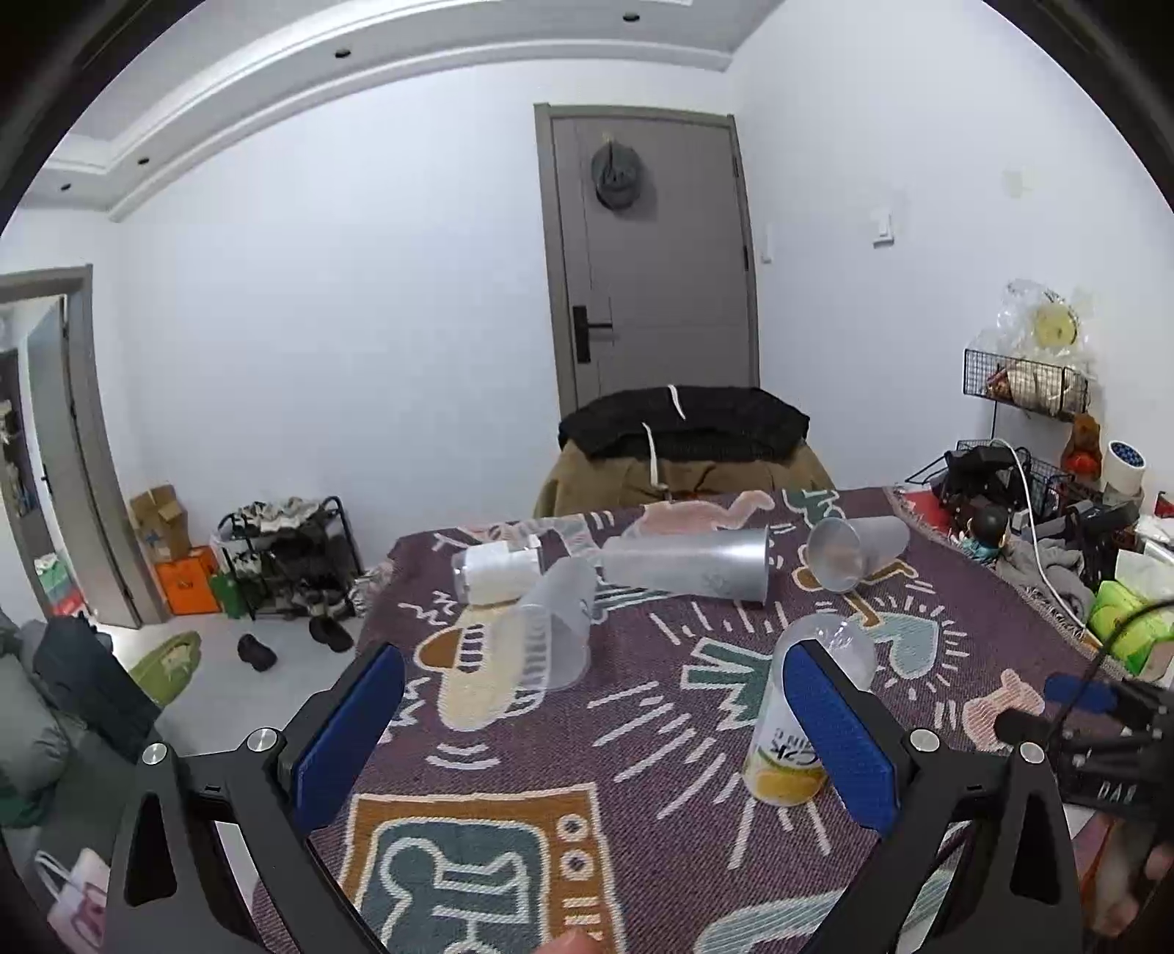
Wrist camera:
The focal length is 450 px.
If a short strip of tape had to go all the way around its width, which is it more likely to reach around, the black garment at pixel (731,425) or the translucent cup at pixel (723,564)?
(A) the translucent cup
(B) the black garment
A
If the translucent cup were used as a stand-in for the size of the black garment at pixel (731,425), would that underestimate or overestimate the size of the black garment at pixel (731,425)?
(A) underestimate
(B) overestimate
A
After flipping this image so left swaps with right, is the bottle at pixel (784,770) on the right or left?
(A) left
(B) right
A
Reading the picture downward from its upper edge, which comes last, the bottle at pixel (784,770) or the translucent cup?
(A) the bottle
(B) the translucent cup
A
